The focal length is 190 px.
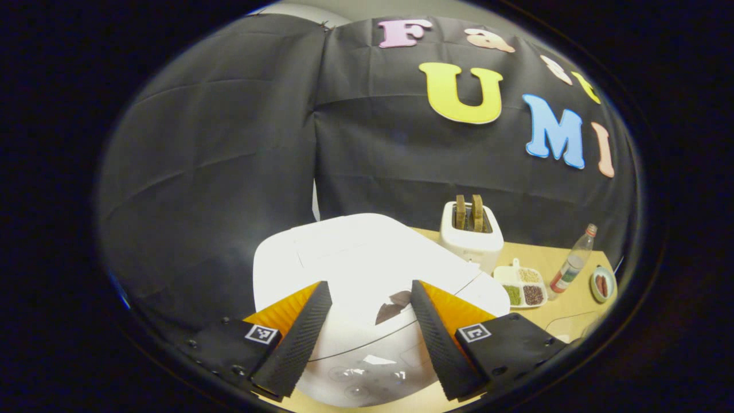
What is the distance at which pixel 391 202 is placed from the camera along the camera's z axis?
78.9cm

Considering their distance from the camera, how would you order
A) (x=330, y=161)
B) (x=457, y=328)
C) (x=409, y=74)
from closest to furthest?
(x=457, y=328) < (x=409, y=74) < (x=330, y=161)

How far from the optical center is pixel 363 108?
2.257 feet

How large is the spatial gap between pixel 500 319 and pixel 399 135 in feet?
2.387

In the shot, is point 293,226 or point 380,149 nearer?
point 380,149

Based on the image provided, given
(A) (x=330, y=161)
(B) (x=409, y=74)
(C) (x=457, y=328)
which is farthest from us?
(A) (x=330, y=161)

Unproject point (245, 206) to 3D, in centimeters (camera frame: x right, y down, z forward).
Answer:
(-52.4, -1.1, 65.5)

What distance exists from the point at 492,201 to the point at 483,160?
0.615 feet

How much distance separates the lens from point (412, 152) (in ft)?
2.211

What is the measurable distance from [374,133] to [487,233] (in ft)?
2.020

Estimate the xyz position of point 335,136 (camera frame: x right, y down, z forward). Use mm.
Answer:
(-154, -387, 791)

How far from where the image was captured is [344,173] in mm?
835

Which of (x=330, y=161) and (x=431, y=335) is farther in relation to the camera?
(x=330, y=161)

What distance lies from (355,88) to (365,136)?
0.287m

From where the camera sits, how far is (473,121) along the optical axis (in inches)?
20.52

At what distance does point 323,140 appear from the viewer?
2.707 ft

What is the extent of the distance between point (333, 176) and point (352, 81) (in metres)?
0.555

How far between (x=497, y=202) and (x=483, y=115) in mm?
391

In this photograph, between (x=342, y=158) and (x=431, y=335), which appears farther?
(x=342, y=158)

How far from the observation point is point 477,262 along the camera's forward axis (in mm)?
280

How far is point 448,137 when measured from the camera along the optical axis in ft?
1.944

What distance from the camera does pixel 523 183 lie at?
522 mm

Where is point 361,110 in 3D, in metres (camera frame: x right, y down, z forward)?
(-0.030, -0.490, 0.698)
